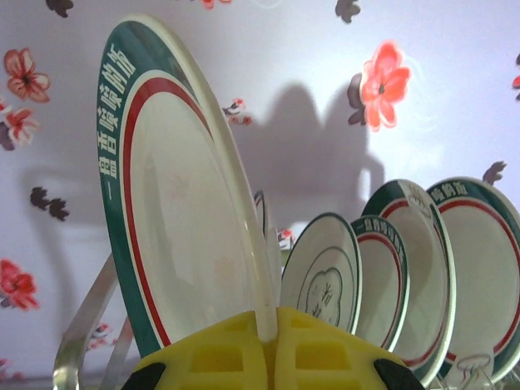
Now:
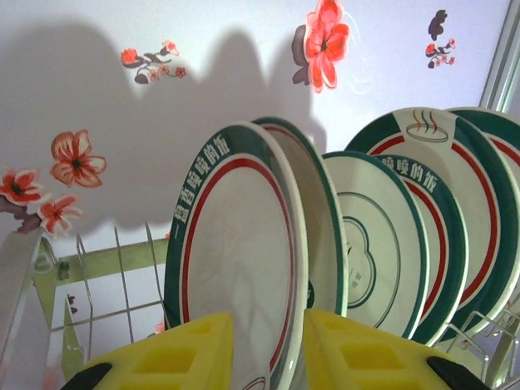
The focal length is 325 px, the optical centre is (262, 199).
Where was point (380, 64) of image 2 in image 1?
[449, 101]
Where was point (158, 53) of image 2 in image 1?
[229, 107]
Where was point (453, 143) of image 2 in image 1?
[434, 222]
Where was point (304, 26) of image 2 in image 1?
[360, 74]
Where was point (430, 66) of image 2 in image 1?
[519, 98]
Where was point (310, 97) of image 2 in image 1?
[367, 136]
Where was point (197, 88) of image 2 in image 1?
[261, 132]
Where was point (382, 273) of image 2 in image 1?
[342, 323]
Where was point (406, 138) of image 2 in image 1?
[409, 204]
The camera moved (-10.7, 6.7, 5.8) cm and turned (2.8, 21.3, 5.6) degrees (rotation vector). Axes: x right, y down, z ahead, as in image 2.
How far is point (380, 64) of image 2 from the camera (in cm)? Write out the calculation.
In image 1: (449, 101)
Lens distortion: small
Corrected for the turn = (449, 101) rotated by (-2.8, -21.3, -5.6) degrees = (302, 119)
Disparity in x = 302 − 380 = -78 px
Pixels from centre = 302 − 262 = 40 px
Depth = (focal length × move right − pixels from centre × move ahead) / disparity = (325 × (-10.7) − 40 × 5.8) / (-78) = (-3477.5 − 232) / (-78) = -3709.5 / (-78) = 47.6 cm
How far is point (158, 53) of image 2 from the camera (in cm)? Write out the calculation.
In image 1: (229, 107)
Lens distortion: small
Corrected for the turn = (229, 107) rotated by (-2.8, -21.3, -5.6) degrees = (88, 124)
Disparity in y = 124 − 53 = 71 px
Pixels from centre = 124 − 199 = -75 px
Depth = (focal length × move down − pixels from centre × move ahead) / disparity = (325 × 6.7 − (-75) × 5.8) / 71 = (2177.5 − (-435)) / 71 = 2612.5 / 71 = 36.8 cm
